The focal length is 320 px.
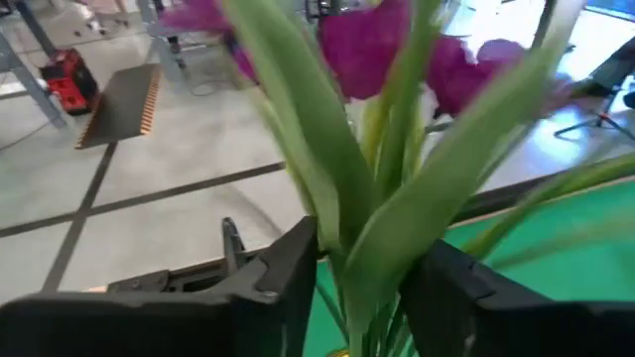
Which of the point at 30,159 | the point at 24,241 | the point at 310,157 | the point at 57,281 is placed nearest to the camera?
the point at 310,157

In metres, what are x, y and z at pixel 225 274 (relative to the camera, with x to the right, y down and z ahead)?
(-0.094, 0.092, 0.319)

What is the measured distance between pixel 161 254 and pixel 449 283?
1.56 meters

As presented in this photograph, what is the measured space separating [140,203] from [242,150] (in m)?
0.62

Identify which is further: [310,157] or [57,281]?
[57,281]

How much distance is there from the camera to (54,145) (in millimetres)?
2246

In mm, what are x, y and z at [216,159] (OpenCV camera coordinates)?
(-615, -131, 1910)

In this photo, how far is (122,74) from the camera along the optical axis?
3107 millimetres

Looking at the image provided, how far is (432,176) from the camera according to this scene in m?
0.08

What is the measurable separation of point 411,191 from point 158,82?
129.43 inches

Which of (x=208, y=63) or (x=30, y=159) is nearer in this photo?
(x=30, y=159)

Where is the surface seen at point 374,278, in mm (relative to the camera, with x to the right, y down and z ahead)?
(16, 28, 92)

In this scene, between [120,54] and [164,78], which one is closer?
[164,78]

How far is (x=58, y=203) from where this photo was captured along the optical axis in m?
1.76

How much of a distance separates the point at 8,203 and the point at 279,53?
2475 millimetres

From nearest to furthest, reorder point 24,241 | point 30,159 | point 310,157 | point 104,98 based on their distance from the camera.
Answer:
point 310,157 → point 24,241 → point 30,159 → point 104,98

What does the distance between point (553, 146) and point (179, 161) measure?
87.08 inches

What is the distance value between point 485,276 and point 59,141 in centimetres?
294.9

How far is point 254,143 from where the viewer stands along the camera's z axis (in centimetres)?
198.5

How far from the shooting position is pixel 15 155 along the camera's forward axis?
86.48 inches

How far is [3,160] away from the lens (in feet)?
7.11

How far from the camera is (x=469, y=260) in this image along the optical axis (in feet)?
0.24

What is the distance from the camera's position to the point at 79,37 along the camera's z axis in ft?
13.36
